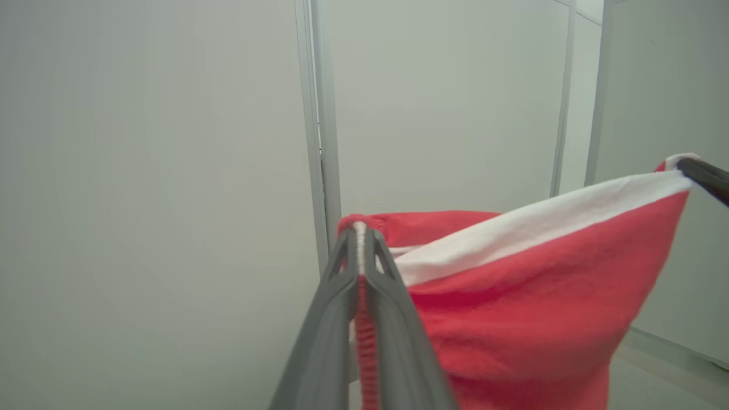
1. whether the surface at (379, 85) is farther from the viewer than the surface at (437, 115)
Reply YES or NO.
NO
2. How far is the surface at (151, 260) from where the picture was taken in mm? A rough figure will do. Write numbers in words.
four hundred sixty-eight millimetres
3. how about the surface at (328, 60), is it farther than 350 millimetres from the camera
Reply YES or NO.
YES
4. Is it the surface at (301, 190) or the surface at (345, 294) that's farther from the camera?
the surface at (301, 190)
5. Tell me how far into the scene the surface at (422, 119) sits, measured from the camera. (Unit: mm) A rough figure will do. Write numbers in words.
seven hundred thirteen millimetres
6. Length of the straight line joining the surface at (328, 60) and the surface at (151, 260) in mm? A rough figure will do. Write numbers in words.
four hundred ninety millimetres
